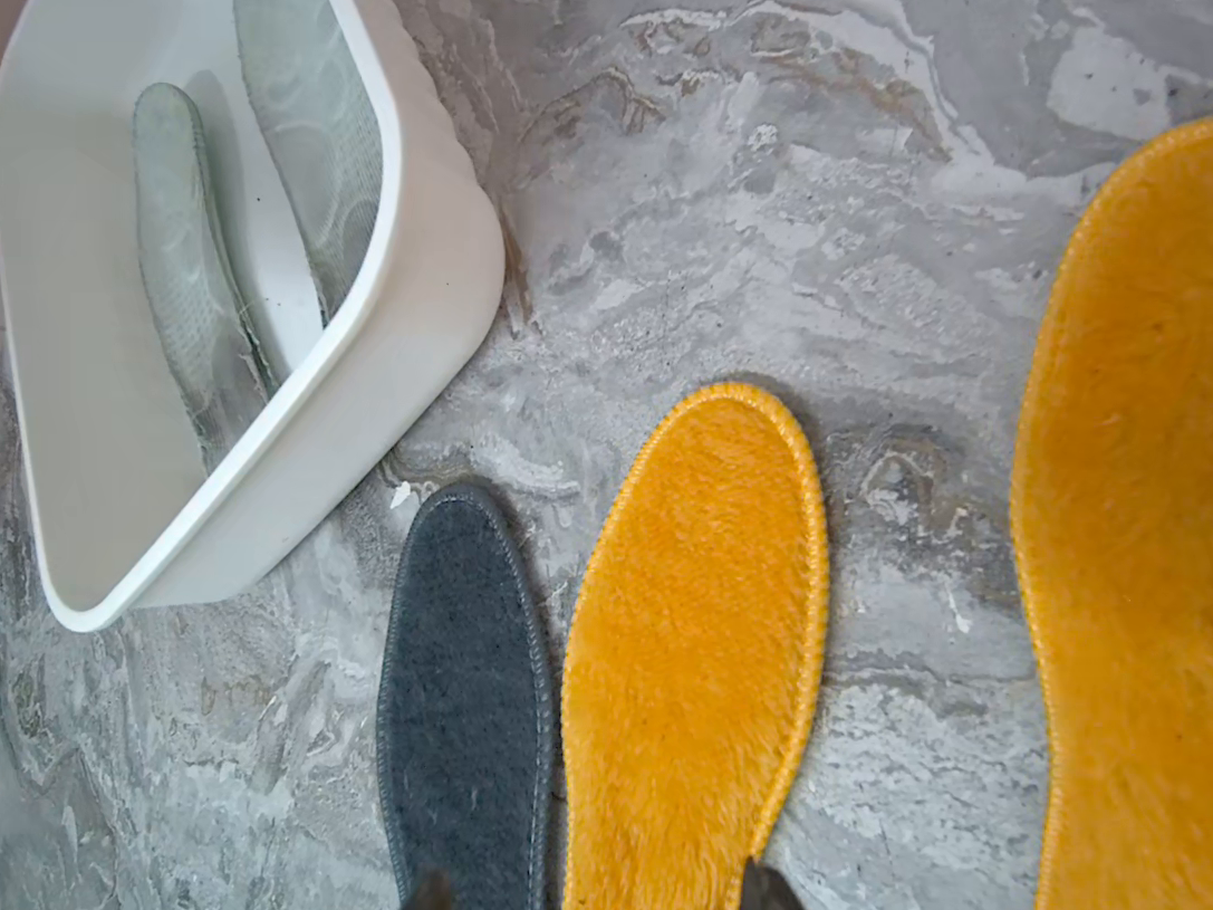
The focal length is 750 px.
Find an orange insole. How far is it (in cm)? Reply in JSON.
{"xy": [695, 648], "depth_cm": 21.6}
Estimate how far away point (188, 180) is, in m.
0.408
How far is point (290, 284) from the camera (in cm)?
36.0
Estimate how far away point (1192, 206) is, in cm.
16.5
